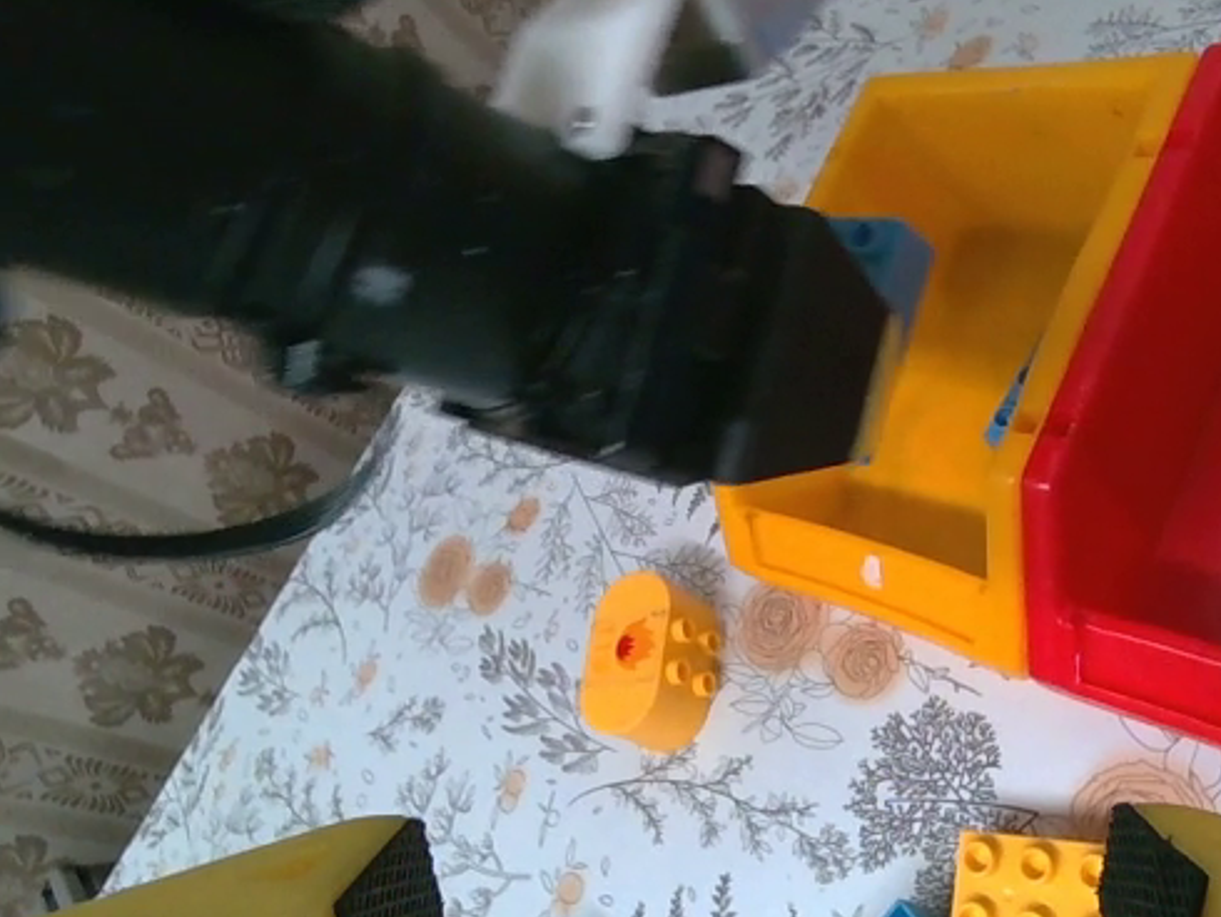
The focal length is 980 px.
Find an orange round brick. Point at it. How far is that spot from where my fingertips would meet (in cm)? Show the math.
Where the fingertips would meet: pixel (769, 855), depth ≈ 9.3 cm
Orange round brick: pixel (656, 661), depth ≈ 35.1 cm
Ahead = object depth - fingertip depth = 35.1 - 9.3 = 25.8 cm
Right of the fingertips ≈ -3.8 cm
Down from the fingertips ≈ 2.8 cm
Straight-line distance = sqrt(ahead^2 + right^2 + down^2) = sqrt(25.8^2 + (-3.8)^2 + 2.8^2) = 26.2 cm
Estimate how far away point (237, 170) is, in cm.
14.2
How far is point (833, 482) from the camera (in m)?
0.371
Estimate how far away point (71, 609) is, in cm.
57.2
